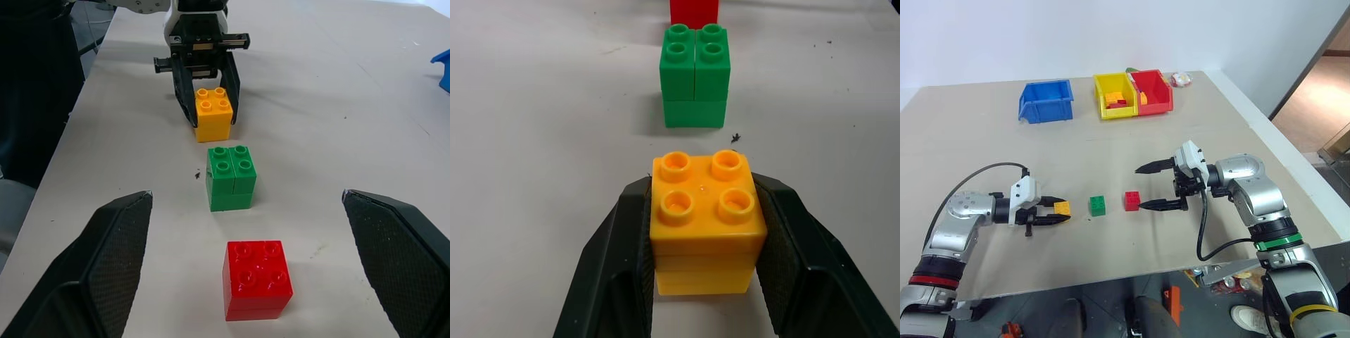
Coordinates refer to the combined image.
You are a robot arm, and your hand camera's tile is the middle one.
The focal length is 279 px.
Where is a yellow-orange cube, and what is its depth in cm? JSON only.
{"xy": [703, 223], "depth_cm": 7.4}
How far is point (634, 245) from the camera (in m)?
0.061
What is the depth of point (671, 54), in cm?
13.3
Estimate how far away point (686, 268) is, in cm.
8.3
